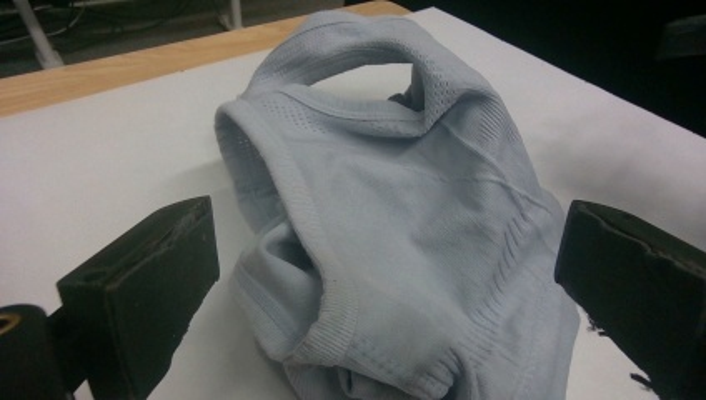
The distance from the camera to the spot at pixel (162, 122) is 29.6 centimetres.
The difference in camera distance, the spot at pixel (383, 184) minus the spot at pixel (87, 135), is -8.4 centimetres.
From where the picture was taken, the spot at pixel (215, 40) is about 43.6 centimetres away.
